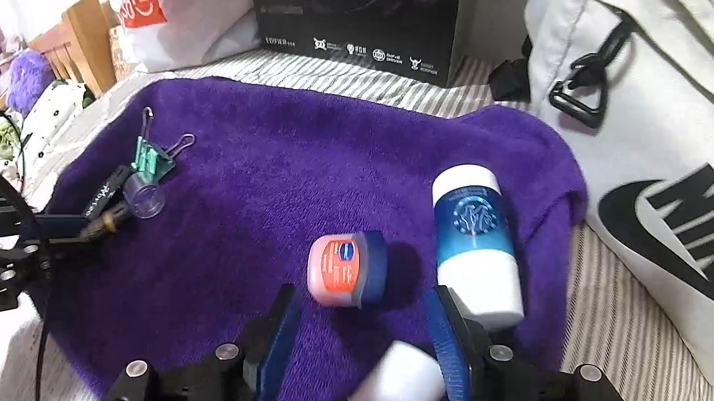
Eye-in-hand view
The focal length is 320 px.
### how wide is the pink Vaseline jar, more than 0.97 inches? Yes or no?
Yes

### Please compute the straight-line distance between the pink Vaseline jar at <345, 266> and the purple towel at <282, 167>. [inches]
The distance is about 3.6 inches.

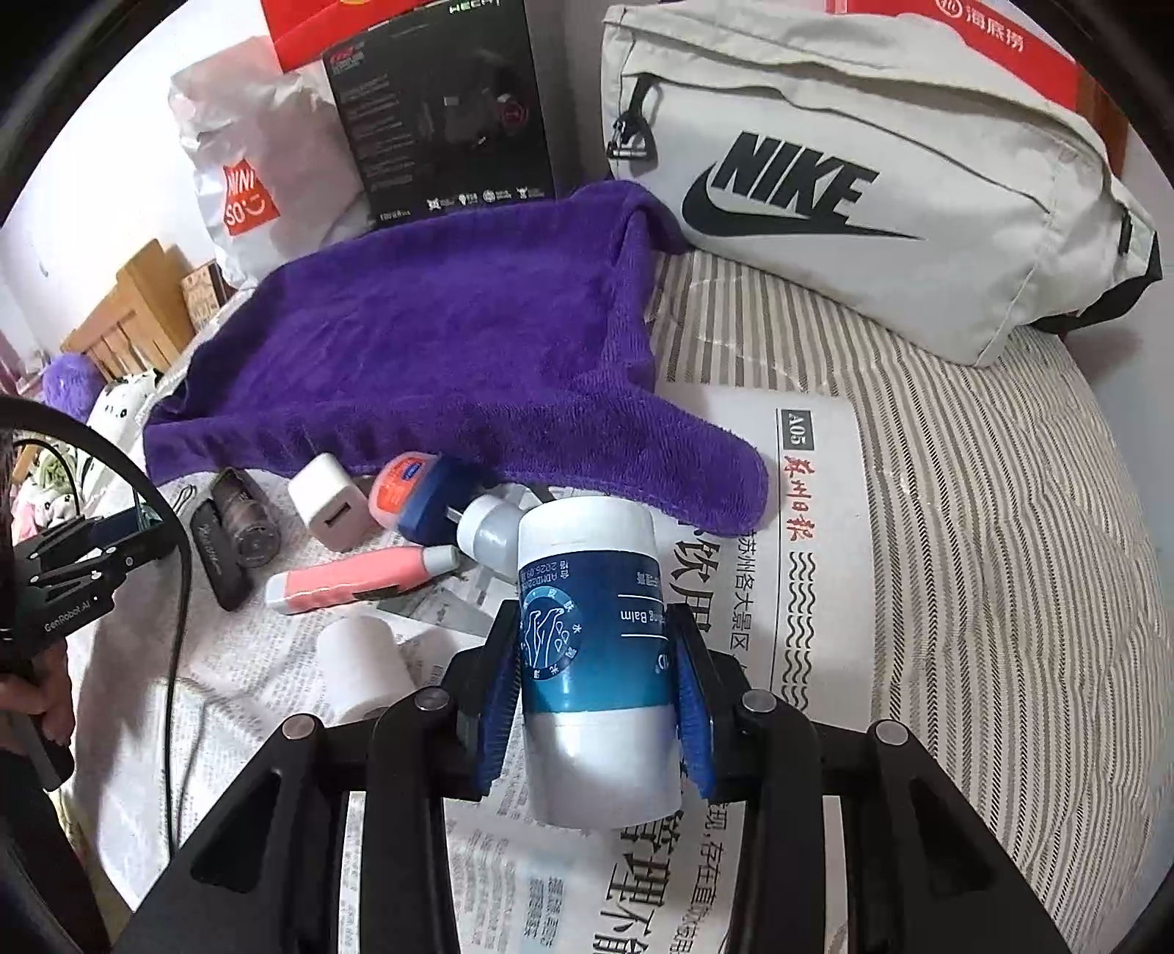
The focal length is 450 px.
### Please compute the straight-line distance between the purple cloth at <491, 339> and the blue-and-white balm tube at <596, 677>. [inches]
The distance is about 7.6 inches.

